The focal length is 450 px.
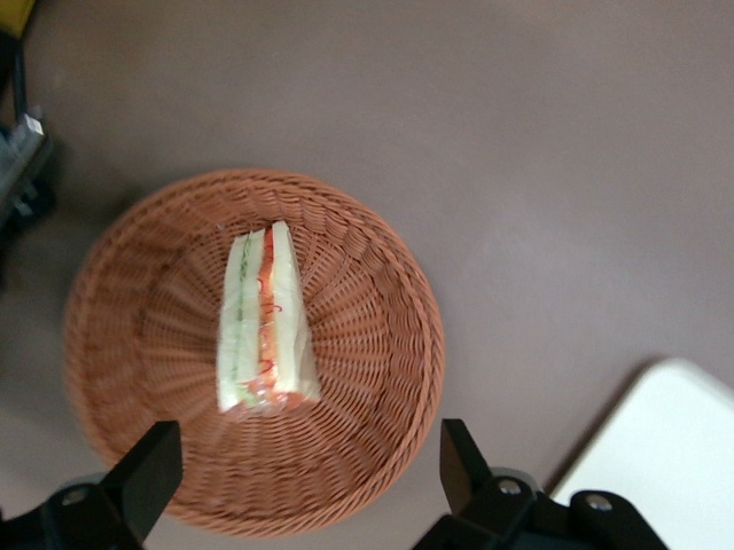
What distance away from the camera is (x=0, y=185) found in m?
0.29

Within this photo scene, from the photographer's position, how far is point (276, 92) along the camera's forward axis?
0.37m

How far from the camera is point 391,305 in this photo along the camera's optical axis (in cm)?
37.2

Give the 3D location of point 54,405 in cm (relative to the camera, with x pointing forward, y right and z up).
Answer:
(39.5, -28.2, -11.1)

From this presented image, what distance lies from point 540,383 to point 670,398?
12.2 centimetres

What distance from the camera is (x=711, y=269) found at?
15.63 inches

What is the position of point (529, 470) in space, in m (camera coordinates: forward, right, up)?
(0.415, 0.149, -0.178)

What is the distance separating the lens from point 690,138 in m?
0.38

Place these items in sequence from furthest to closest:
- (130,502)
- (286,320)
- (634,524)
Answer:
(286,320) > (130,502) > (634,524)

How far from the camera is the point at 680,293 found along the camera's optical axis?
39.9cm

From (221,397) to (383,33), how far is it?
1.015 feet

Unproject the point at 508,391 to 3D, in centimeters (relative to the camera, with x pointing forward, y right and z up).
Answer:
(40.5, 12.6, -10.1)

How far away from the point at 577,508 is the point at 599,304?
1.119 ft

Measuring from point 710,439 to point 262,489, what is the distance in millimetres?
413

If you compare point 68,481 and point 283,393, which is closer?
point 283,393

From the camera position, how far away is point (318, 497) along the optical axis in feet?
1.20

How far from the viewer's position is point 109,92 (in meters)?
0.37

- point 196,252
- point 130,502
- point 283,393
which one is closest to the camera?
point 130,502

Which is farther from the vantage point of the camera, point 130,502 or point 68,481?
point 68,481

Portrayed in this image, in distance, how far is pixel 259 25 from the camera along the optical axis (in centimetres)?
36.4

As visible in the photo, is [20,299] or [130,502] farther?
[20,299]

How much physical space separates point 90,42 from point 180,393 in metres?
0.30

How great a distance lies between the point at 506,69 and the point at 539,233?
0.14m
